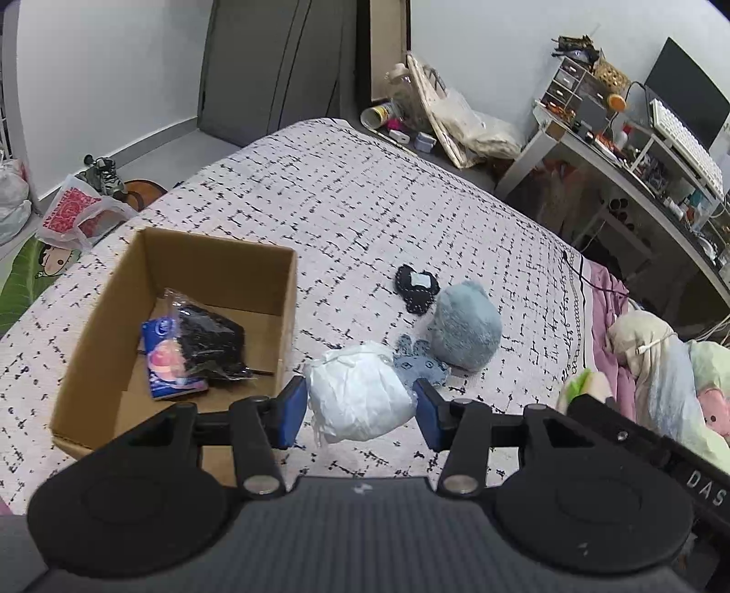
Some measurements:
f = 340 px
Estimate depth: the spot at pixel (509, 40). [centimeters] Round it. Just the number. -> 75
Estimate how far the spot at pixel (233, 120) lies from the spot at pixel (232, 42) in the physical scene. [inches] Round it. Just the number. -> 15
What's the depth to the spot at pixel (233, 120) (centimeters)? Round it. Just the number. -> 134
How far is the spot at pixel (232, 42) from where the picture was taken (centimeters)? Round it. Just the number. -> 107
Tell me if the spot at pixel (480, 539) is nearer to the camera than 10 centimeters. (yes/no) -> Yes.
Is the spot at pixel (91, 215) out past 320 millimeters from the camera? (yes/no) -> Yes.
